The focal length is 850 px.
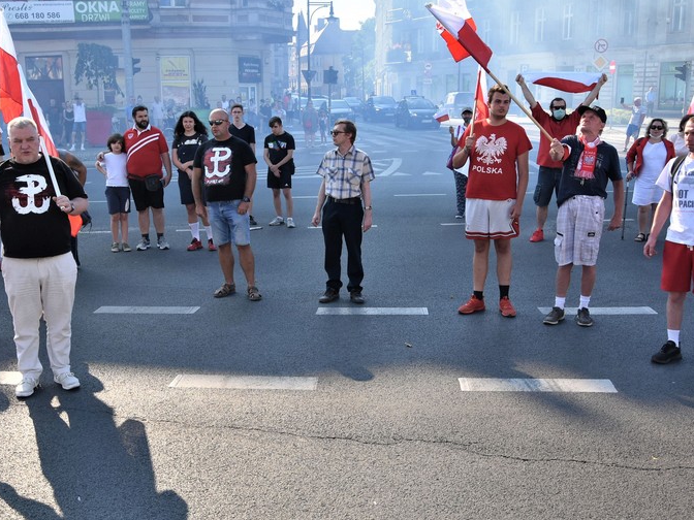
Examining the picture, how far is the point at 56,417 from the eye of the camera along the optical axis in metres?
4.87

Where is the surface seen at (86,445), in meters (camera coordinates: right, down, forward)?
(-1.40, 1.00, 4.48)

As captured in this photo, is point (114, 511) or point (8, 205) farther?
point (8, 205)

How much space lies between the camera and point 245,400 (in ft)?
16.7

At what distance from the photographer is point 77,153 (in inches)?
1069

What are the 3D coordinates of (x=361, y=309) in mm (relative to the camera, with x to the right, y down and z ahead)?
(127, 422, 7304)

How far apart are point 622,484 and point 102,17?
1327 inches

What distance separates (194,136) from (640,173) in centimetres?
522

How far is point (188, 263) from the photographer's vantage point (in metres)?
9.33

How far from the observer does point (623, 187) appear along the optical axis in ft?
25.2

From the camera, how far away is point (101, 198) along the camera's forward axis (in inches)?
607

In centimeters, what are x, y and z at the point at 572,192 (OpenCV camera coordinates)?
(177, -53, 675)

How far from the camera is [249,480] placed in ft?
13.3

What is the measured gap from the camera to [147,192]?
9.92m

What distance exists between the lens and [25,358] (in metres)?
5.17

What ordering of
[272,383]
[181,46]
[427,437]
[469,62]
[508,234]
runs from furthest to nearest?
[469,62] > [181,46] > [508,234] > [272,383] > [427,437]

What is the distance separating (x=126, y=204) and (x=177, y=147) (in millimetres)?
1037

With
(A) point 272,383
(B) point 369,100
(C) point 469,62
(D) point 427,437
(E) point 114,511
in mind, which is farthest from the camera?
(C) point 469,62

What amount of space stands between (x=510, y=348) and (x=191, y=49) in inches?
1321

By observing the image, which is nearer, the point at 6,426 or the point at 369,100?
the point at 6,426

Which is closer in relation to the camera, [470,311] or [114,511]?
[114,511]

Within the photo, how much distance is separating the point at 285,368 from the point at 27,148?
7.13ft

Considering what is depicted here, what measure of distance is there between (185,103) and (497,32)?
33515mm
